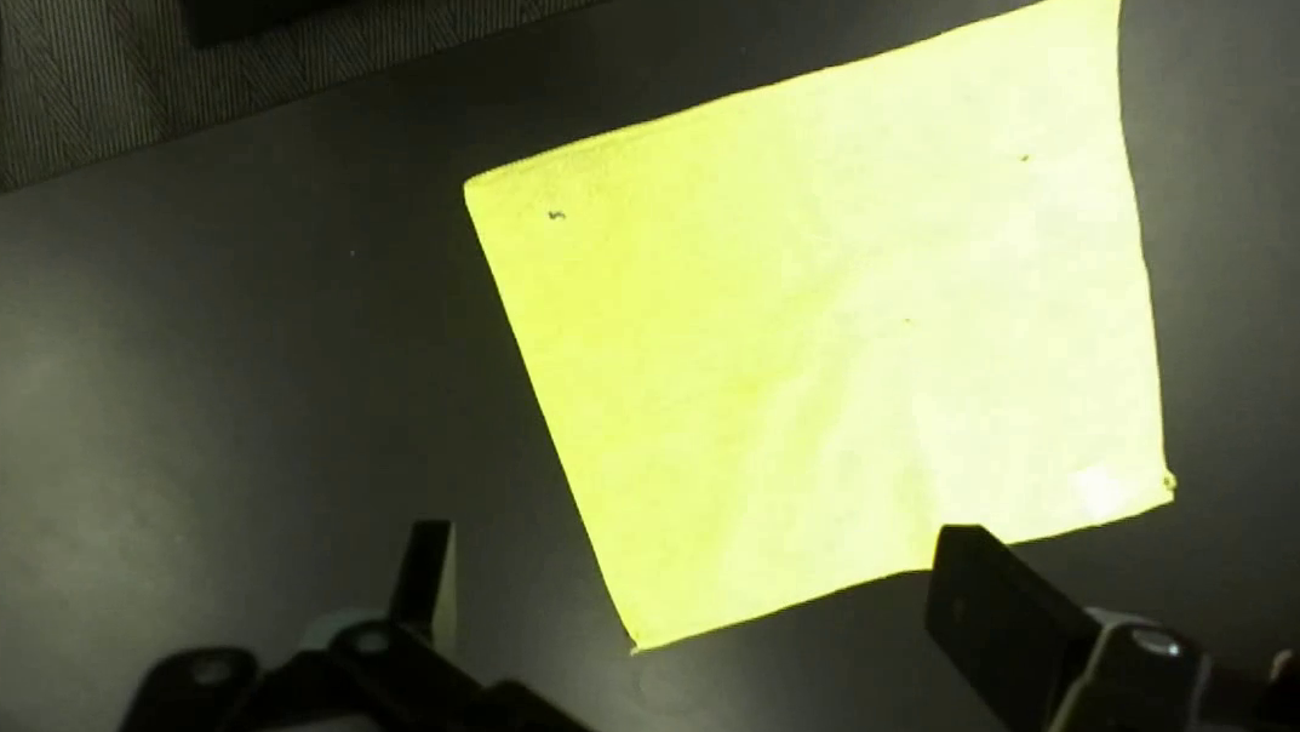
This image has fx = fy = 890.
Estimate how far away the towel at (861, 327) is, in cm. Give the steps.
Actual size ~ 36.1 cm
Edge pixels: (547, 423), (1141, 242)
Size in the image = sqrt((1141 - 547)**2 + (423 - 242)**2) = 621 px
Depth = focal length * actual size / size in the image = 890 * 36.1 / 621 = 51.7 cm
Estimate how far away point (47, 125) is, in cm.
123.2
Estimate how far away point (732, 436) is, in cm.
54.9
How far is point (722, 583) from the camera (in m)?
0.581
